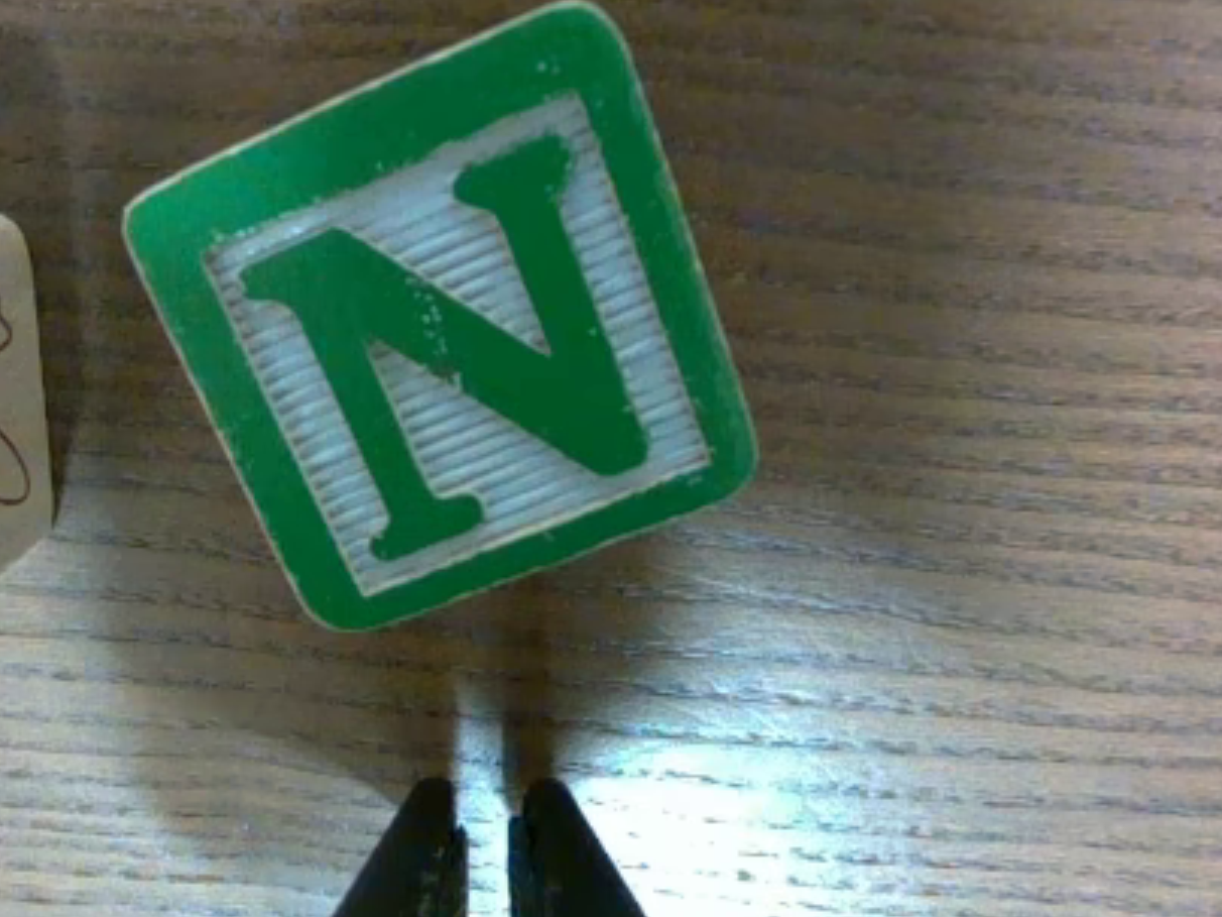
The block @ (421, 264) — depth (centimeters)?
Around 5.5 centimeters
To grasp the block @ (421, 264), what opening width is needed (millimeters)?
Around 30 millimeters
